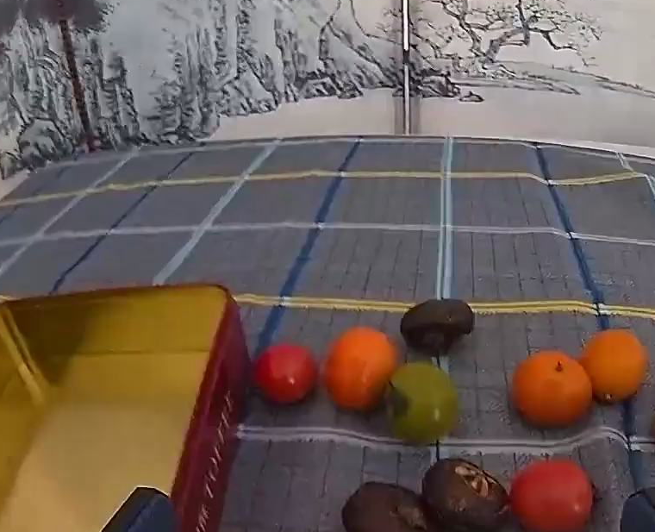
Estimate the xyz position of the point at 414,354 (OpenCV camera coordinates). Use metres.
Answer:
(0.050, 0.050, 0.297)

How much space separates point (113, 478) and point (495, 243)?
308mm

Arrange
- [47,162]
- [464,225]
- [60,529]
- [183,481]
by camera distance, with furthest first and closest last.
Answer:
[47,162] > [464,225] > [60,529] > [183,481]

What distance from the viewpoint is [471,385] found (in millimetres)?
271

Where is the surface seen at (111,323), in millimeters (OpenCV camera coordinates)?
(-126, 30, 290)

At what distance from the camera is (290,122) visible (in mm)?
748

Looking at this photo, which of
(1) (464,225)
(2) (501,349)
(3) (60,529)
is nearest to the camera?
(3) (60,529)

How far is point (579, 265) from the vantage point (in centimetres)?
35.1

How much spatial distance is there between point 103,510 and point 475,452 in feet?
0.62

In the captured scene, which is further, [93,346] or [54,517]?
[93,346]

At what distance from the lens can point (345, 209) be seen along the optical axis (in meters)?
0.47

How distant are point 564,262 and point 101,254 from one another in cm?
40.9

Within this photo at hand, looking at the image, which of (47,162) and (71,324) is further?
(47,162)

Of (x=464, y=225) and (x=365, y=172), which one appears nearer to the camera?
(x=464, y=225)

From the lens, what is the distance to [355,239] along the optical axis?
1.397ft

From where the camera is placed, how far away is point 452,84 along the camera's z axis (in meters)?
0.69

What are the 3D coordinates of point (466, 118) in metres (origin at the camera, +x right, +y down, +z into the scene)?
(0.191, -0.213, 0.717)

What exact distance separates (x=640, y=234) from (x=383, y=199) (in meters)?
0.23

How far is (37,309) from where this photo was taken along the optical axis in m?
0.29

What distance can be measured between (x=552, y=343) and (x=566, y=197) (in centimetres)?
20.7

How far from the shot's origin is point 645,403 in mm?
235

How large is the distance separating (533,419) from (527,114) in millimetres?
570

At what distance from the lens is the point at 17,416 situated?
11.80 inches
